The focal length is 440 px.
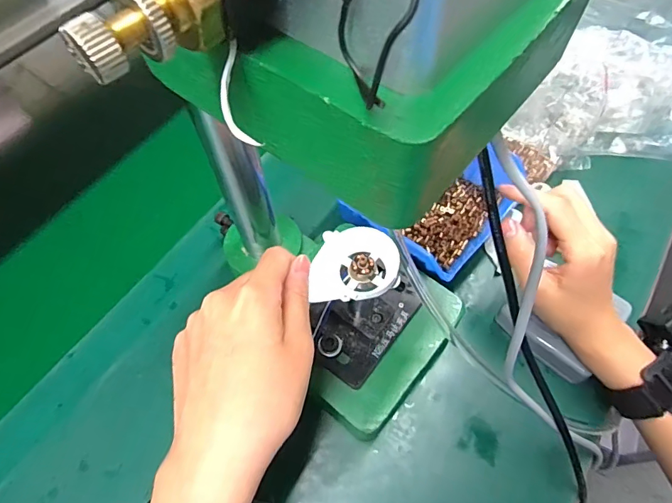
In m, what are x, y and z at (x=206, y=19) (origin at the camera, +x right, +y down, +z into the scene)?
(-0.024, -0.043, 0.081)

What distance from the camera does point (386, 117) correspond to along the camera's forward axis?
0.295 feet

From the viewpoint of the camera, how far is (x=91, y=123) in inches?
43.86

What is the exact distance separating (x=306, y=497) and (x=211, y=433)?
166 mm

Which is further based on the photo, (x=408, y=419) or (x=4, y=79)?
(x=4, y=79)

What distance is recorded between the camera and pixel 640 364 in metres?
0.297

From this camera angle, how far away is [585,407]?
33.6cm

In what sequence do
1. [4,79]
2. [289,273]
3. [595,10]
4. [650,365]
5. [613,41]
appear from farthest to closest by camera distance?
[4,79] → [595,10] → [613,41] → [650,365] → [289,273]

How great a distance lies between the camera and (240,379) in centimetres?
19.5

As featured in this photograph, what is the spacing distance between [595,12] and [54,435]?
0.753 metres

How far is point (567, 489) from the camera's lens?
0.302m

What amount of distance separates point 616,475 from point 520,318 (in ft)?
2.677

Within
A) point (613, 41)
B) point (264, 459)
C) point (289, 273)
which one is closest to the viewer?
point (264, 459)

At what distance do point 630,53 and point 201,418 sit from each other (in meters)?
0.512

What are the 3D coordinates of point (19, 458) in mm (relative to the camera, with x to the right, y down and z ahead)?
(-237, 155, 327)

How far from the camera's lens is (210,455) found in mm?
184

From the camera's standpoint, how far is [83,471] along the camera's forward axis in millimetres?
325

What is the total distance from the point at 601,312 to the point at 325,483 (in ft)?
0.760

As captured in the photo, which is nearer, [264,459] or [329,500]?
[264,459]

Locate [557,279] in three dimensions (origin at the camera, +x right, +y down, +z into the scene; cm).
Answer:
(15.3, 1.9, 30.2)

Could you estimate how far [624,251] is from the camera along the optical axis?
0.408 m

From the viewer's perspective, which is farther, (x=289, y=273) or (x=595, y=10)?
(x=595, y=10)

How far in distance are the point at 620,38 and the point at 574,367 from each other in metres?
0.342
